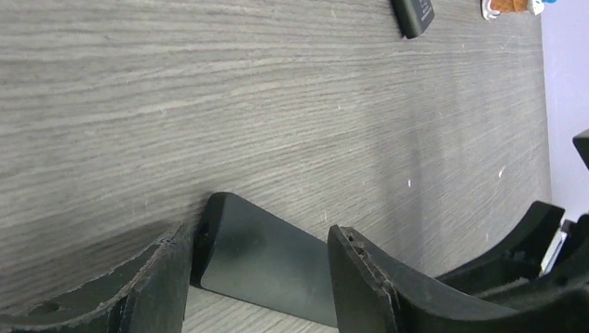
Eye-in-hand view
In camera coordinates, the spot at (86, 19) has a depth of 5.0 inches.
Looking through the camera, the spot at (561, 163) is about 27.5 inches away.
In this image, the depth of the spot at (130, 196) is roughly 5.3 inches.
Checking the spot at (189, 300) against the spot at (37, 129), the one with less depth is the spot at (37, 129).
